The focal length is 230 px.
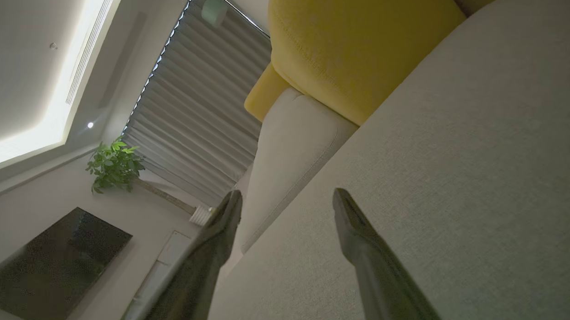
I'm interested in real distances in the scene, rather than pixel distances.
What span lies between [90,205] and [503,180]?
12.705ft

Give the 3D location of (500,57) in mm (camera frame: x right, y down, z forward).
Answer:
(237, -114, 247)

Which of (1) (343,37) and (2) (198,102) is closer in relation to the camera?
(1) (343,37)

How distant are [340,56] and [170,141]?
4069 millimetres

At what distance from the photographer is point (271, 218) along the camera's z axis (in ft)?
2.253

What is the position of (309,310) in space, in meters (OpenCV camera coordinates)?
(0.028, 0.170, 0.240)

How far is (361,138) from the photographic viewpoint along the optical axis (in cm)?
40.1

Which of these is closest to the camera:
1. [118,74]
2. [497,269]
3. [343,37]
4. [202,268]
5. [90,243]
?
[202,268]

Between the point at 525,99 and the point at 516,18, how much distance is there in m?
0.161

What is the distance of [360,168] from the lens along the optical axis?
1.088ft

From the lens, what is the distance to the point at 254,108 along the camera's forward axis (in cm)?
295.0

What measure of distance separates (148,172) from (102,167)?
91.3cm

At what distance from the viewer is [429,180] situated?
221 mm

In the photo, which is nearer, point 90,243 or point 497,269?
point 497,269

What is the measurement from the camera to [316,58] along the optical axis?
51.1 centimetres

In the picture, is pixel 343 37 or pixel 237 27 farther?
pixel 237 27

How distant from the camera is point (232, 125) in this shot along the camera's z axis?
154.21 inches

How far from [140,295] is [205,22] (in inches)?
141.49

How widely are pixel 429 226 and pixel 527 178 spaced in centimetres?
7.6

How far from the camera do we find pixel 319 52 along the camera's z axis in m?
0.502

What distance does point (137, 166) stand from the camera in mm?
3350

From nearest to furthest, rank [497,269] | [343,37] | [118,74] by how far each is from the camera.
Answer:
[497,269]
[343,37]
[118,74]

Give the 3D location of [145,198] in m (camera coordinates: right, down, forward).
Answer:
(-2.208, 0.612, 3.498)
